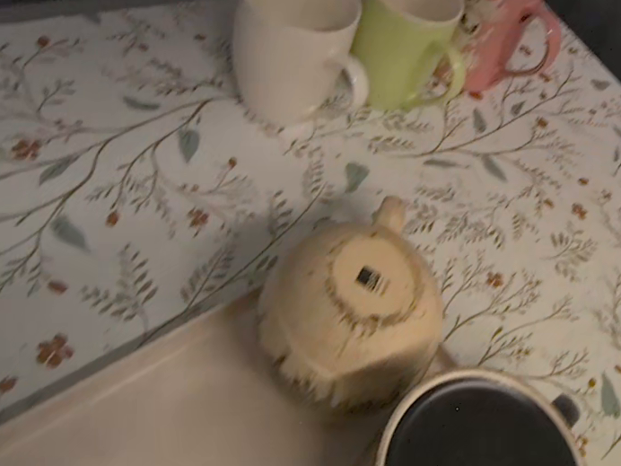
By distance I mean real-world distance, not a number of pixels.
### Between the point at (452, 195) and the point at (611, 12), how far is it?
approximately 15.0 inches

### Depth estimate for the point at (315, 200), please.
approximately 18.4 inches

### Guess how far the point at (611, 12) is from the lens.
approximately 26.5 inches

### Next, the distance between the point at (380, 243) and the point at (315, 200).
approximately 5.4 inches

